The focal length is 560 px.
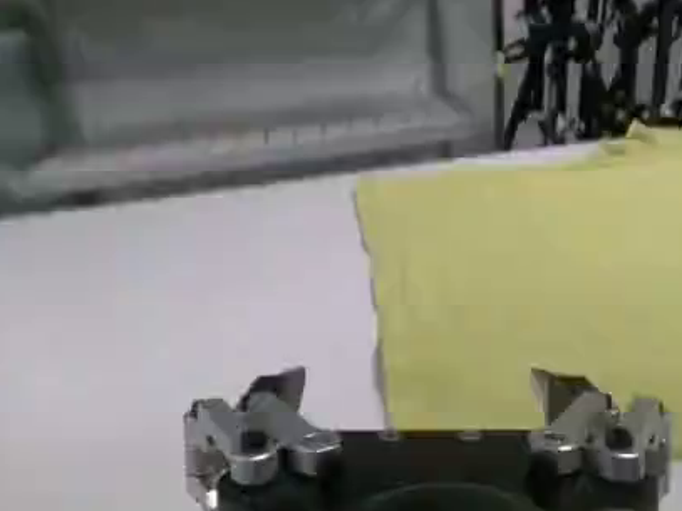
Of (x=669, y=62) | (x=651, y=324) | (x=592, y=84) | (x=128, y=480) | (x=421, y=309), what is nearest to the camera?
(x=128, y=480)

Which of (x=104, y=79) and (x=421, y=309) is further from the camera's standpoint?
(x=104, y=79)

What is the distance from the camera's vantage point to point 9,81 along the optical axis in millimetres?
1270

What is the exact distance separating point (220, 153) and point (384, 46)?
543mm

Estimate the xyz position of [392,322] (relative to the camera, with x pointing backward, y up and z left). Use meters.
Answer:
(-0.358, -0.043, -0.034)

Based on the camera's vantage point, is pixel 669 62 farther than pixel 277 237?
Yes

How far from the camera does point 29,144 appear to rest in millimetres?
1297

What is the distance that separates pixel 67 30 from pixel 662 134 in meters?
1.28

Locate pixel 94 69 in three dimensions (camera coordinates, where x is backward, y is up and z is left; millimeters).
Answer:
(-1345, 441, 580)

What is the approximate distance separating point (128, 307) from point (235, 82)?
3.462 feet

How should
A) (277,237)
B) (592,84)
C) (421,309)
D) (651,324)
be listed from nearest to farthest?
(651,324) → (421,309) → (277,237) → (592,84)

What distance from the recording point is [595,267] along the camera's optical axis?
383 millimetres

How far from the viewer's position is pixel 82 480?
277 mm

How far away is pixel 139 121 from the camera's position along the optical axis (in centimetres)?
138.9

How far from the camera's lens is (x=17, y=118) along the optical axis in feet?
4.17

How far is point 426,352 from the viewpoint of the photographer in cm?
32.5

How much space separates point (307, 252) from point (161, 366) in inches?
6.47

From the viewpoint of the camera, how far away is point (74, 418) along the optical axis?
12.60 inches

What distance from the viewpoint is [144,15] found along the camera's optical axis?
4.282 ft

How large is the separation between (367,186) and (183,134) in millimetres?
771

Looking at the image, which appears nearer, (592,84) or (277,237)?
(277,237)

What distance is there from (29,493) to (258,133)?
0.99 metres

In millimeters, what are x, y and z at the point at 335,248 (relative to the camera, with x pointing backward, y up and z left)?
(-477, 6, 3)
